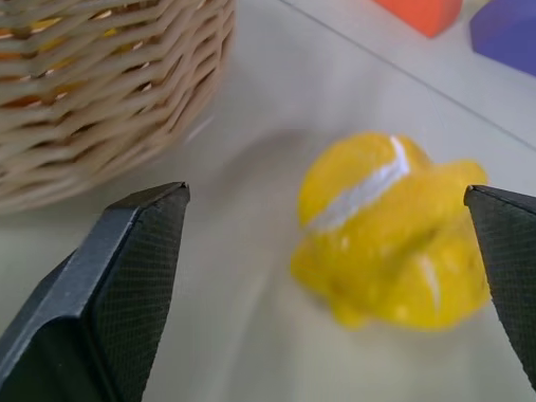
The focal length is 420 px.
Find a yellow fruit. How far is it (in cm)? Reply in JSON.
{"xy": [388, 253], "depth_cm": 13.3}
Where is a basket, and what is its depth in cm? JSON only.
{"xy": [92, 31], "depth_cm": 10.6}
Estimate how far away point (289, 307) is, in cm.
15.5
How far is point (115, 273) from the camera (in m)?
0.063
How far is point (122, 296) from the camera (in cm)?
6.5
